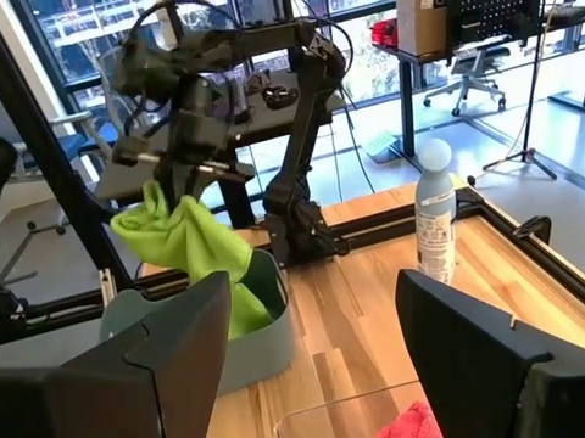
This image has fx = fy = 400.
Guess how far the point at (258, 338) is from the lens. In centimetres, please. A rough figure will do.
52
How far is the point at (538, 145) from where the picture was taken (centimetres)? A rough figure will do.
278
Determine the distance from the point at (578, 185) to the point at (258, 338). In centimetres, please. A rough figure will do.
248
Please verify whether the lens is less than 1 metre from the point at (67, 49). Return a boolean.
false
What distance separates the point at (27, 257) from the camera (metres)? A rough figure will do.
2.89
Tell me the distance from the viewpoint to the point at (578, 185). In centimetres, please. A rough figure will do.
230
